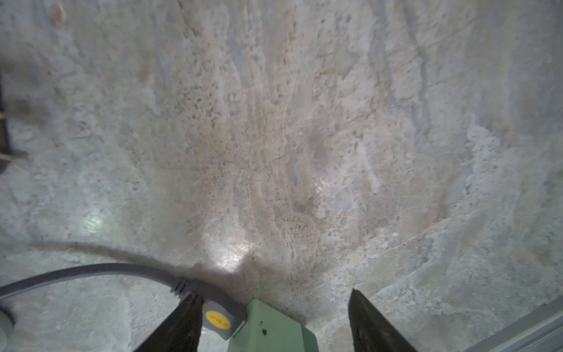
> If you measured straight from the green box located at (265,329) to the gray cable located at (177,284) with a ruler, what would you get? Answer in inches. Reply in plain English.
Straight line: 2.0 in.
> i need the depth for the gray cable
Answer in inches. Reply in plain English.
Close to 4.1 in.
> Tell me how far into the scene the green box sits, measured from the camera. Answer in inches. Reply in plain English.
Roughly 4.0 in.
